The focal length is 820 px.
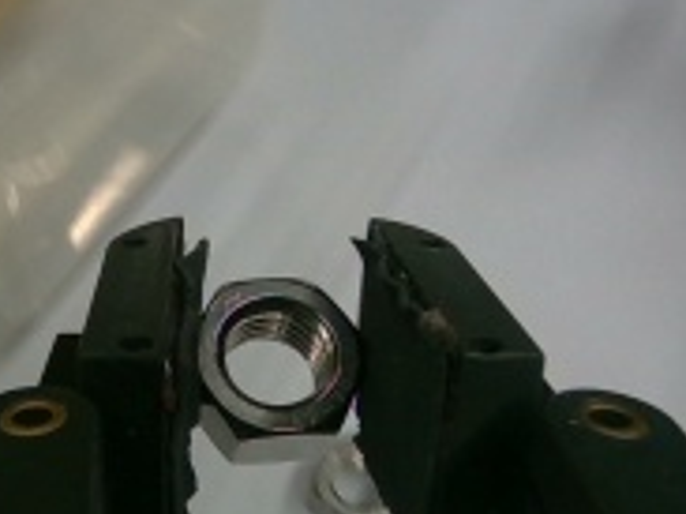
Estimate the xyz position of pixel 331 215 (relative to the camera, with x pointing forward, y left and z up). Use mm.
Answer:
(246, 4, 12)

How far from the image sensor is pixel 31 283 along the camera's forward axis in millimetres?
184

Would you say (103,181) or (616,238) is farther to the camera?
(616,238)

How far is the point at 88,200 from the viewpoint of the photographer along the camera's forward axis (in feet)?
0.638

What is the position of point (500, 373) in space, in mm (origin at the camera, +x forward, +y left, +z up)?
(69, -12, -9)

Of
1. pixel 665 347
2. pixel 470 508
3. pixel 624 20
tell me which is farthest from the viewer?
pixel 624 20

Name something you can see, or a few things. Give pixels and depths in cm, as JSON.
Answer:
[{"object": "silver steel hex nut", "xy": [271, 369], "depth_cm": 21.4}]

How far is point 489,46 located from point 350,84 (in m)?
0.054

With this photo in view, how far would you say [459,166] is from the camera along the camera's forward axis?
264 millimetres

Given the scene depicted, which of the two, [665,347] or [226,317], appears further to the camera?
[665,347]

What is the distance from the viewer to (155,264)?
0.088 m

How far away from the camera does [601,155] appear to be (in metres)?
0.276

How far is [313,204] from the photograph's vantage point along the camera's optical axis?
247 millimetres

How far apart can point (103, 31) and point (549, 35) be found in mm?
204

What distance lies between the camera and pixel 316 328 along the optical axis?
0.094m

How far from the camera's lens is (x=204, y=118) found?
9.99 inches

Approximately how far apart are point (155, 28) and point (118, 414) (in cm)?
10.3

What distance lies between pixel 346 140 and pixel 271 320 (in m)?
0.173
